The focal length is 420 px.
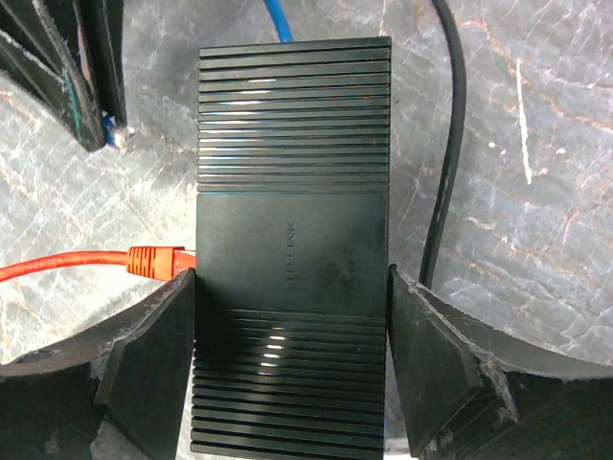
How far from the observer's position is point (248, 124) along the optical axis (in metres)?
0.138

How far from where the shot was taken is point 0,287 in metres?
0.246

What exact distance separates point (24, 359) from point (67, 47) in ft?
0.443

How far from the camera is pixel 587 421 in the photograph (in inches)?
2.04

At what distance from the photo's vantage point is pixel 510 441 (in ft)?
0.212

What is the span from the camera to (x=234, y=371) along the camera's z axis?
5.43 inches

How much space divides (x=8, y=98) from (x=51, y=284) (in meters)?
0.127

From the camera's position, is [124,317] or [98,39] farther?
[98,39]

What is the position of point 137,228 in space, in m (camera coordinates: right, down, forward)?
(-0.100, -0.001, 0.241)

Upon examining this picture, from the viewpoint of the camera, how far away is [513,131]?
0.224 metres

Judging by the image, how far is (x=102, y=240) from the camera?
0.797 feet

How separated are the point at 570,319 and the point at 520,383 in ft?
0.593

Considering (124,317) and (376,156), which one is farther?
(376,156)

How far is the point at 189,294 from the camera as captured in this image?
0.409 feet

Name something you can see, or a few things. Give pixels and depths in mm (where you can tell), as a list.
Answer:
- red network cable (18, 273)
- grey marbled tabletop (583, 240): 213 mm
- thin black cord (456, 118)

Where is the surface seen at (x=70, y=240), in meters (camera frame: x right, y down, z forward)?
(-0.142, 0.006, 0.245)

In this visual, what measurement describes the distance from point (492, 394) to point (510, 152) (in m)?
0.185

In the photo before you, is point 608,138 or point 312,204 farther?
point 608,138
